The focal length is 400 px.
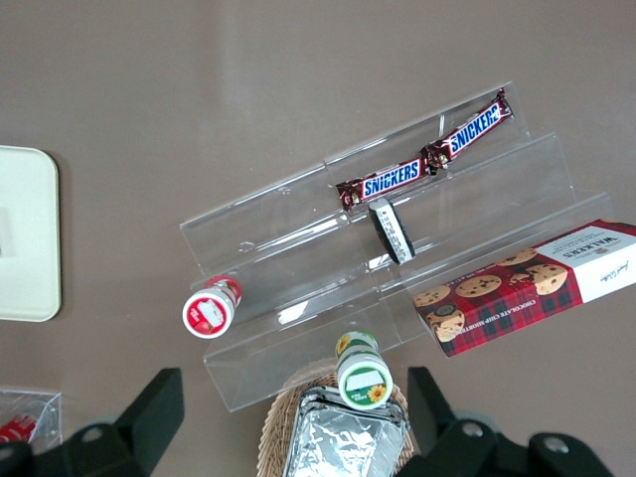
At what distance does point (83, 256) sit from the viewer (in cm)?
58.0

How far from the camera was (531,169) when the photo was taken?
1.862ft

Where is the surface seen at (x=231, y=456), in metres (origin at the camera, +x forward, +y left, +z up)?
(0.632, 0.148, -0.353)

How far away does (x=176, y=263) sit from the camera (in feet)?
1.911

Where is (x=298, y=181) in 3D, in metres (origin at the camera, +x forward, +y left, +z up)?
(0.564, 0.036, 0.077)

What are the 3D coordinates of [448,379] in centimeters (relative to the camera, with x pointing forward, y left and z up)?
(62.1, -19.5, -22.6)

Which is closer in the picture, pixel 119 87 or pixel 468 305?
pixel 468 305

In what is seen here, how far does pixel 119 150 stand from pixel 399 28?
1.392 ft

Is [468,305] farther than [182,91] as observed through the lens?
No

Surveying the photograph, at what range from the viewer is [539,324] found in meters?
0.607

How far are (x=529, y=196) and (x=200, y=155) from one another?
1.565 feet

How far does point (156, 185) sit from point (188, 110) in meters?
0.115

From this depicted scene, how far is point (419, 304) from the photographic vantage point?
1.437 ft

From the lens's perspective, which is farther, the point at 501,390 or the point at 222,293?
the point at 501,390

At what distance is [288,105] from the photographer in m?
0.555

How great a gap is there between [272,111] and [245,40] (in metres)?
0.100

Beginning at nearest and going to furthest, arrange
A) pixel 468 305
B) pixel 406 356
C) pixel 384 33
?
pixel 468 305
pixel 384 33
pixel 406 356

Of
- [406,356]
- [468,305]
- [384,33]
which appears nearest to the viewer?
[468,305]

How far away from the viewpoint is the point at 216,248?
0.578 m

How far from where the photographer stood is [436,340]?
0.377 metres

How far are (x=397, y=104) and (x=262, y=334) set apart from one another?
36.8 centimetres

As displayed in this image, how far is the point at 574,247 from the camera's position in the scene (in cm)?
39.2

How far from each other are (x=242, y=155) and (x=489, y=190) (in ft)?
1.177
